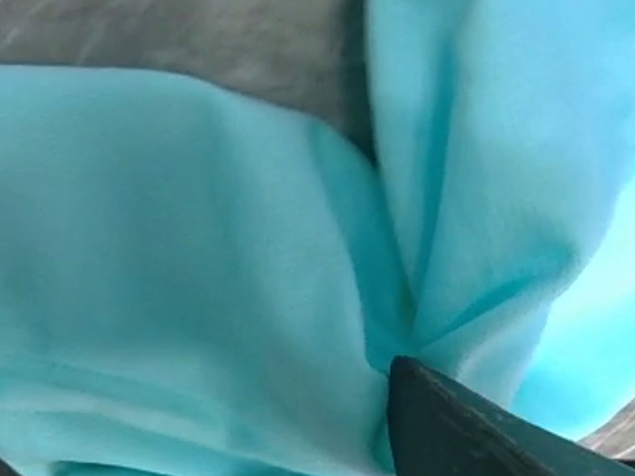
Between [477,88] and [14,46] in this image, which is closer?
[14,46]

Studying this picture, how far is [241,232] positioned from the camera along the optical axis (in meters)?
0.16

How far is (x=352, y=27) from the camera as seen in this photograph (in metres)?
0.17

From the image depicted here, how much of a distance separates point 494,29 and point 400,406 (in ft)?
0.27

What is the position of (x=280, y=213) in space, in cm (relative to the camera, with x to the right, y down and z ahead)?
(-0.8, -0.5, 16.1)

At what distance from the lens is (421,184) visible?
171 millimetres

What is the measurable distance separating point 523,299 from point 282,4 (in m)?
0.08

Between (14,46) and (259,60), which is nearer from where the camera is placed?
(14,46)

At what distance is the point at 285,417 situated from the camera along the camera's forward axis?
0.16 m

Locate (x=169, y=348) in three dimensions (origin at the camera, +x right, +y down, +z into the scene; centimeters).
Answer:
(-3.3, 2.5, 16.3)

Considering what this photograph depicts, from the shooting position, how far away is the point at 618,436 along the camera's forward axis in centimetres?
33.1

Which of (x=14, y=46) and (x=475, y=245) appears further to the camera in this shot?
(x=475, y=245)

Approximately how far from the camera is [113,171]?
152 millimetres

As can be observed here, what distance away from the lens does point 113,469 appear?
0.17 meters

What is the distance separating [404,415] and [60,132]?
3.40 inches

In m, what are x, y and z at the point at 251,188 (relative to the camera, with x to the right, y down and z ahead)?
(-0.014, -0.010, 0.160)

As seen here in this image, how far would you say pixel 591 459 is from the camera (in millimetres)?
98

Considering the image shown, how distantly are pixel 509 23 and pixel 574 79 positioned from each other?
0.02 metres

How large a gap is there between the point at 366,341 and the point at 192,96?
0.209ft

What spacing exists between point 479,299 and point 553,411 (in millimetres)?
107

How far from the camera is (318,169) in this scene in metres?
0.17
